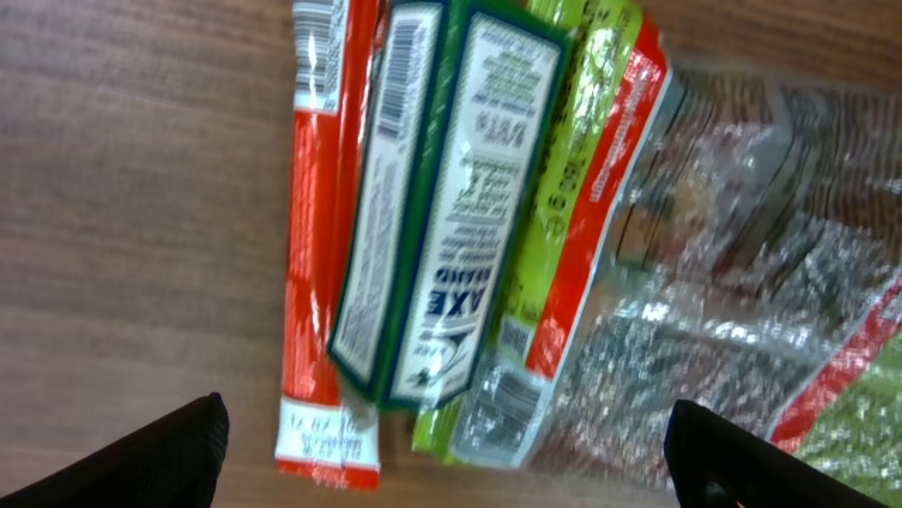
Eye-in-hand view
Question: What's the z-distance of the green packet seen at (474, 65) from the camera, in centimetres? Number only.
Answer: 8.8

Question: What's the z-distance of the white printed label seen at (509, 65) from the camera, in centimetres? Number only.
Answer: 9.1

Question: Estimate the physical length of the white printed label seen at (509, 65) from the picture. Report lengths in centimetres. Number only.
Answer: 8.5

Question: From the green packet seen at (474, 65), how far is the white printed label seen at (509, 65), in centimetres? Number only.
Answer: 0.8

